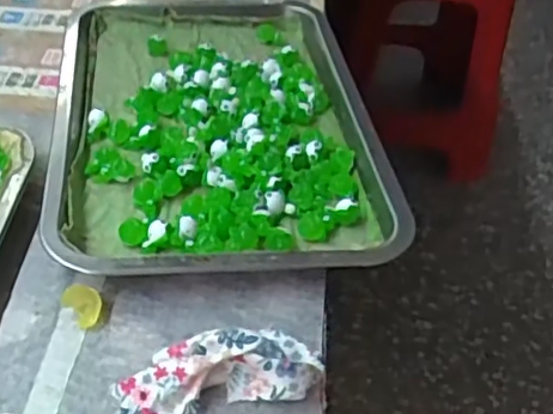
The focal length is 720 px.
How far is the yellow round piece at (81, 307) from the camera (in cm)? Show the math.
Opposite edges: (82, 283), (82, 330)
True size ≈ 2.5 cm
Size in the image = 330 - 283 = 47 px
Distance from the camera = focal length · true size / size in the image = 720 · 2.5 / 47 = 38.3 cm
